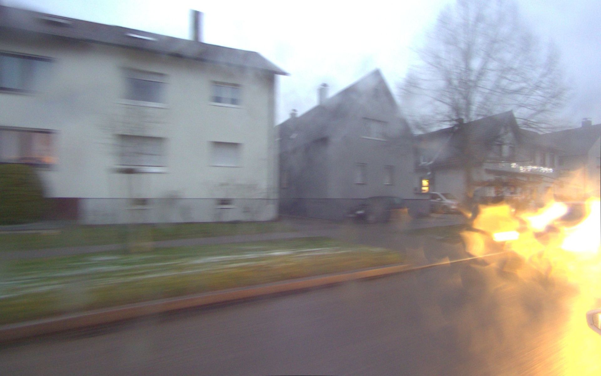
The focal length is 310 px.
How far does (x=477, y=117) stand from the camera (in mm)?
11337

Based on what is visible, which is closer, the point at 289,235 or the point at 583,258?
the point at 583,258

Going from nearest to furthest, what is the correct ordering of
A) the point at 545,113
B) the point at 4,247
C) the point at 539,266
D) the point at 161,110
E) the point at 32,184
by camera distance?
the point at 539,266
the point at 4,247
the point at 32,184
the point at 545,113
the point at 161,110

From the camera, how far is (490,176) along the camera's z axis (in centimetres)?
2668

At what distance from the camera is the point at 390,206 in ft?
54.7

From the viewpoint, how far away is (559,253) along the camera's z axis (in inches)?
257

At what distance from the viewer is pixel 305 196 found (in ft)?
66.3

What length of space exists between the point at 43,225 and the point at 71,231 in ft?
3.02

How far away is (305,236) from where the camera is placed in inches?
399

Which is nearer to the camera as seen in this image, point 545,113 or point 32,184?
point 32,184

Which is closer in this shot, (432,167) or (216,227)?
(216,227)

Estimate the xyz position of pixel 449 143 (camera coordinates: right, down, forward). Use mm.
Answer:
(6486, -1999, 13579)

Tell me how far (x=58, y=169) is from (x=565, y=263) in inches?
647

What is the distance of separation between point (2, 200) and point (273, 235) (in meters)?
8.74

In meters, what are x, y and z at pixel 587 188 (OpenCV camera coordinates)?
(35.85, -0.26, 38.86)

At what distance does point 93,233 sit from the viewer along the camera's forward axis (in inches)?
393

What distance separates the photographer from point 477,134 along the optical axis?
43.5ft

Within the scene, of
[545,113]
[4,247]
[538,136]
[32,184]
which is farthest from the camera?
[538,136]

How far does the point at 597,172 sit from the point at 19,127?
56.0m

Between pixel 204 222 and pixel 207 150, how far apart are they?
3.37m

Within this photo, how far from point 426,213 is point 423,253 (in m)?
15.0

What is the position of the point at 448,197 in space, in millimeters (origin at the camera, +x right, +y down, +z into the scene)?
(12325, 590, 26171)

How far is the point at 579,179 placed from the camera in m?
39.2
